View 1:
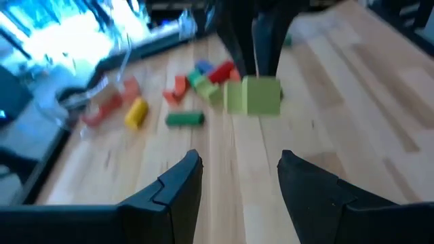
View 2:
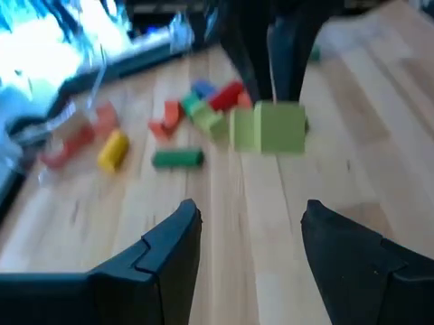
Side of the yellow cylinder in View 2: left.
